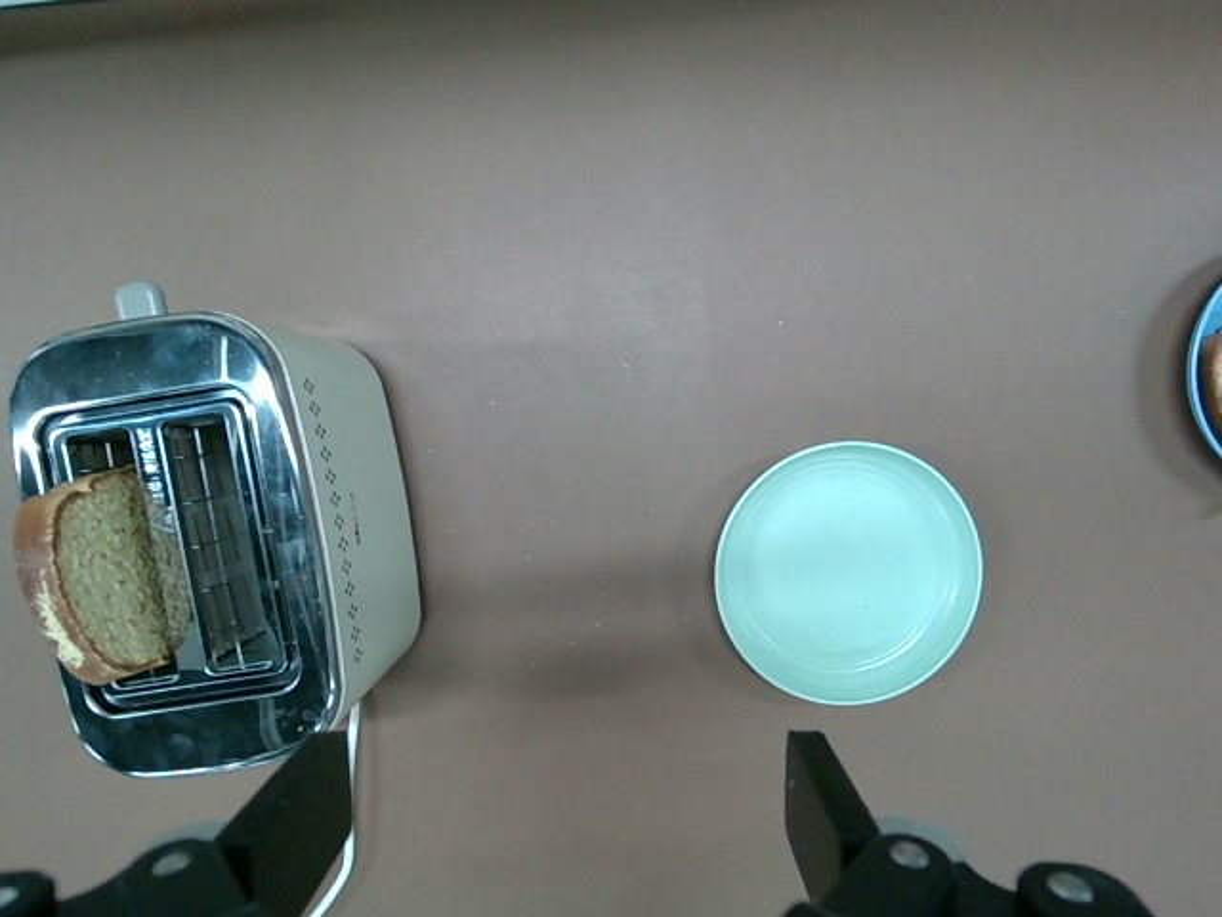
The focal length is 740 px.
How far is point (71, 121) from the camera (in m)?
0.553
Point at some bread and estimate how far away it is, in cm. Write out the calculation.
Position in the image: (86, 545)
Opposite edges: (65, 486), (141, 669)
Size in pixels = √((141 − 65)² + (669 − 486)²) = 198 px
True size ≈ 10.0 cm
Distance = focal length × true size ÷ size in pixels = 740 × 10.0 ÷ 198 = 37.4 cm
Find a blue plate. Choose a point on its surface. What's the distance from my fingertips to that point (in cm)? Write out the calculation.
Where the fingertips would meet: at (570, 746), depth ≈ 16.4 cm
Blue plate: at (850, 562), depth ≈ 56.4 cm
Ahead = object depth − fingertip depth = 56.4 − 16.4 = 40.0 cm
Right of the fingertips ≈ 18.9 cm
Down from the fingertips ≈ 1.1 cm
Total distance = √(ahead² + right² + down²) = √(40.0² + 18.9² + 1.1²) = 44.3 cm
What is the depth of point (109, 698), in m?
0.392
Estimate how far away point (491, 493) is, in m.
0.570
